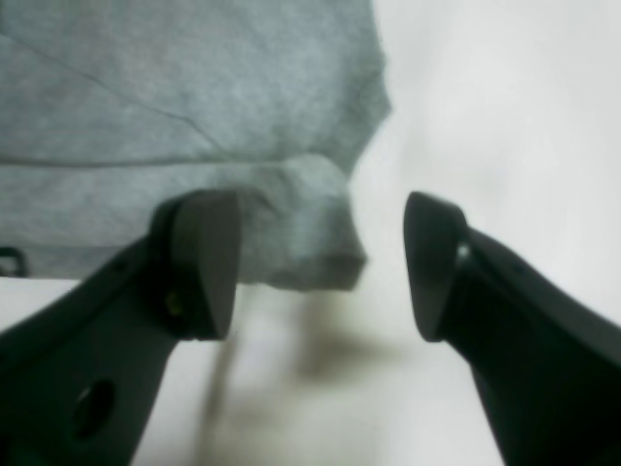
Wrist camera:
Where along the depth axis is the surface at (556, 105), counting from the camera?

20.4 cm

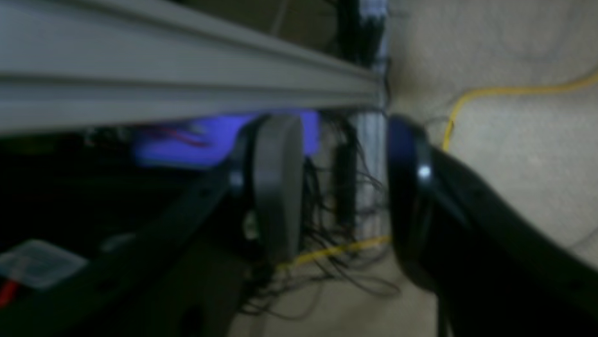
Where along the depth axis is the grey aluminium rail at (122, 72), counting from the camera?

16.2 cm

